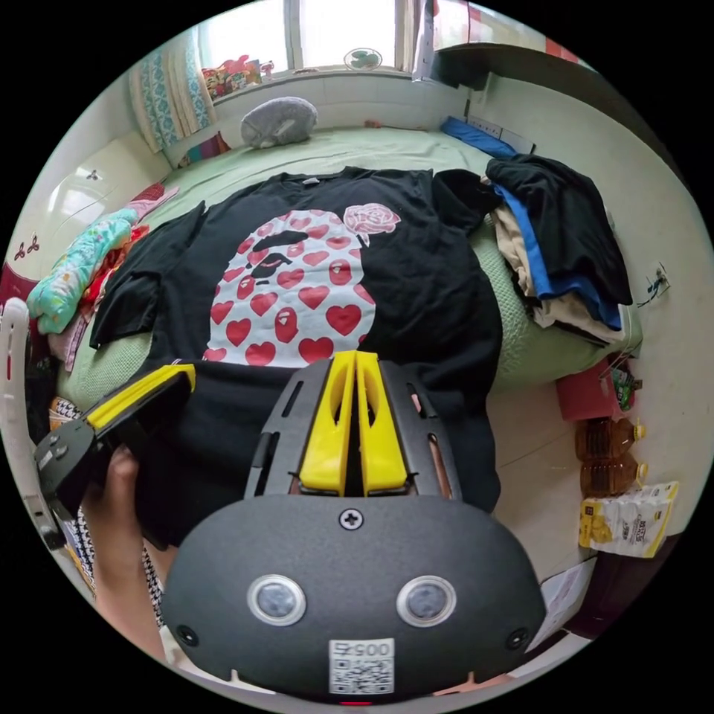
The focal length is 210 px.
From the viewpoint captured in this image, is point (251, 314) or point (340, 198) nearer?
point (251, 314)

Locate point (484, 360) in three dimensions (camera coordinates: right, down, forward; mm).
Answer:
(131, 0, 192)

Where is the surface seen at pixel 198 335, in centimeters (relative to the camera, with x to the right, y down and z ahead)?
(-20.3, -3.2, 21.7)

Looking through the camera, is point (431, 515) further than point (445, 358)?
No

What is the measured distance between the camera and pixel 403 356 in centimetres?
20.6

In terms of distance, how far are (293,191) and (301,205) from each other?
7.2cm

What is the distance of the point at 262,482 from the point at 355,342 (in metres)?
0.159

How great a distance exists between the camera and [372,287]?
22.0 centimetres

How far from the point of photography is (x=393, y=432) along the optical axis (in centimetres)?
7.3

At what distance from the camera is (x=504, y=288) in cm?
22.0

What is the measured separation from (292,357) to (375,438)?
15.2 cm

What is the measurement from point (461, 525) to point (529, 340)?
0.272 m

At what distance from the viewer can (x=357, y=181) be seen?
12.86 inches

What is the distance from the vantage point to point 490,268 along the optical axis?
0.752ft

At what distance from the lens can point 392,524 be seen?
0.043 meters

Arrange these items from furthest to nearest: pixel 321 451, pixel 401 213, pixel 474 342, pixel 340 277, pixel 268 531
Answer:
pixel 401 213
pixel 340 277
pixel 474 342
pixel 321 451
pixel 268 531

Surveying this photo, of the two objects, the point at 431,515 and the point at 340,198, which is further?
the point at 340,198

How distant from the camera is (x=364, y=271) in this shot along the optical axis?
228mm

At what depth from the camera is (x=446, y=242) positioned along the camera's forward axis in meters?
0.234

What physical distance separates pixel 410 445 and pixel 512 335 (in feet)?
0.762

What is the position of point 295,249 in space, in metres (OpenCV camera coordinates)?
(-0.087, -0.154, 0.256)

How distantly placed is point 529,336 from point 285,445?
29.6cm

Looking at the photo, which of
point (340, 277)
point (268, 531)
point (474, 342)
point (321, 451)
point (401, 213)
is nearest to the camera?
point (268, 531)
